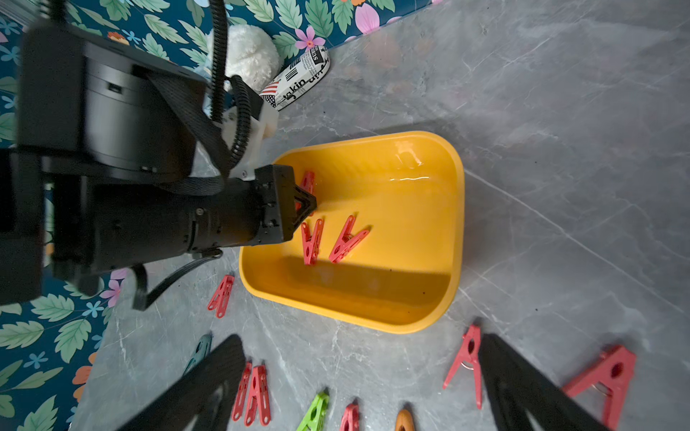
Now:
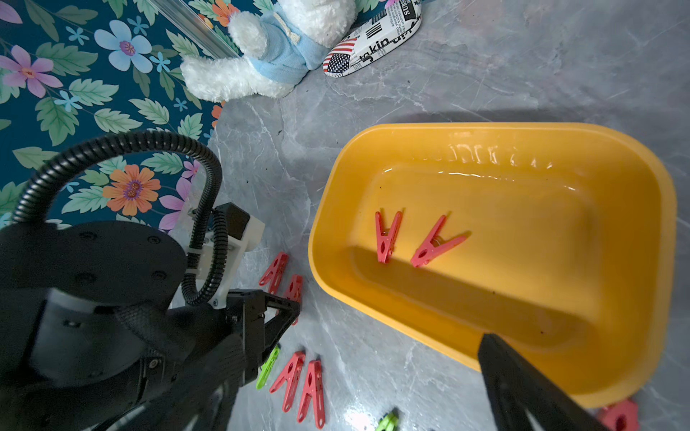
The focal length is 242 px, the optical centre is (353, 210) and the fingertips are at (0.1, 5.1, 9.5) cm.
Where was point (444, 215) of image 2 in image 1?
[352, 216]
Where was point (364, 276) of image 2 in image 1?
[295, 280]
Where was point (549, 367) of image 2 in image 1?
[429, 316]
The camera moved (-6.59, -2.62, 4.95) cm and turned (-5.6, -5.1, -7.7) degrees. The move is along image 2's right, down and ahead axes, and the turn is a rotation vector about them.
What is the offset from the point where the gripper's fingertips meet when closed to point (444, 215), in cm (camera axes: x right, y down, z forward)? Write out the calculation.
Same point in image 1: (352, 216)
Lens distortion: small
With the camera's turn undone = (352, 216) rotated by (5.6, 5.1, 7.7) degrees = (374, 194)
Parallax in x = 374 − 444 = -70 px
Pixels from centre = 374 − 353 = 21 px
Depth = (focal length × move right − pixels from centre × move ahead) ÷ parallax = (242 × (-6.59) − 21 × 4.95) ÷ (-70) = (-1594.78 − 103.95) ÷ (-70) = -1698.73 ÷ (-70) = 24.3 cm
Right of the camera = (x − centre x) × depth ÷ focal length = (444 − 353) × 24.3 ÷ 242 = 9.1 cm
Down from the camera = (y − centre y) × depth ÷ focal length = (215 − 210) × 24.3 ÷ 242 = 0.5 cm
Offset = (right, down, depth) − fingertips = (9.1, 0.5, 24.3) − (0.1, 5.1, 9.5) = (9.0, -4.6, 14.8) cm
If I closed now, would that point be between the fingertips? no
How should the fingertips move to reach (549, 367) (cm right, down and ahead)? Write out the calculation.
Same point in image 1: (429, 316)
Lens distortion: small
With the camera's turn undone = (429, 316) rotated by (5.6, 5.1, 7.7) degrees = (436, 302)
Parallax in x = 436 − 549 = -113 px
Pixels from centre = 436 − 353 = 83 px
Depth = (focal length × move right − pixels from centre × move ahead) ÷ parallax = (242 × (-6.59) − 83 × 4.95) ÷ (-113) = (-1594.78 − 410.85) ÷ (-113) = -2005.63 ÷ (-113) = 17.7 cm
Right of the camera ≈ 14.4 cm
Down from the camera ≈ 10.8 cm
Offset = (right, down, depth) − fingertips = (14.4, 10.8, 17.7) − (0.1, 5.1, 9.5) = (14.3, 5.7, 8.2) cm
If I closed now, would that point be between the fingertips? no
